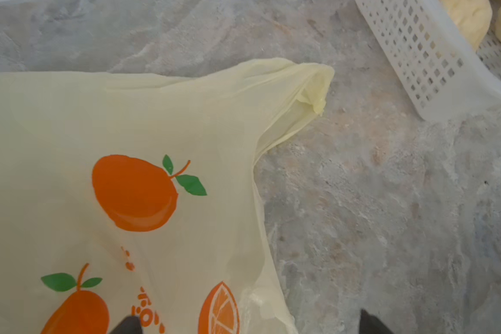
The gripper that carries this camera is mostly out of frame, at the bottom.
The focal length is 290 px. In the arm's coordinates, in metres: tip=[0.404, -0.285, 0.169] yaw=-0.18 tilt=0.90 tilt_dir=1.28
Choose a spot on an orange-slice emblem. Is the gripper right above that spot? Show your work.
Orange-slice emblem: pixel (219, 324)
Going straight down, the gripper lands at: (227, 313)
Gap right in the image ≈ -0.005 m
Gap up in the image ≈ -0.006 m
Image right, in the arm's axes = (cos(yaw), sin(yaw)) = (cos(-0.18), sin(-0.18)) = (0.984, -0.179)
Image up, in the arm's axes = (-sin(yaw), cos(yaw)) = (0.179, 0.984)
Move = gap right × image right + gap up × image up = -0.005 × (0.984, -0.179) + (-0.006) × (0.179, 0.984) = (-0.006, -0.005) m
Goal = tip + move = (0.404, -0.285) + (-0.006, -0.005) = (0.398, -0.290) m
Distance to move = √((-0.006)² + (-0.005)²) = 0.008 m
Lined up (within 0.02 m)? 0.008 < 0.02, so yes
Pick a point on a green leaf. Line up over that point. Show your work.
Green leaf: pixel (61, 282)
Going straight down, the gripper lands at: (227, 313)
Gap right in the image ≈ -0.119 m
Gap up in the image ≈ 0.020 m
Image right, in the arm's axes = (cos(yaw), sin(yaw)) = (cos(-0.18), sin(-0.18)) = (0.984, -0.179)
Image up, in the arm's axes = (-sin(yaw), cos(yaw)) = (0.179, 0.984)
Move = gap right × image right + gap up × image up = -0.119 × (0.984, -0.179) + 0.020 × (0.179, 0.984) = (-0.114, 0.041) m
Goal = tip + move = (0.404, -0.285) + (-0.114, 0.041) = (0.290, -0.244) m
Distance to move = √((-0.114)² + 0.041²) = 0.121 m
Already lined up (within 0.02 m)? 0.121 ≥ 0.02, so no
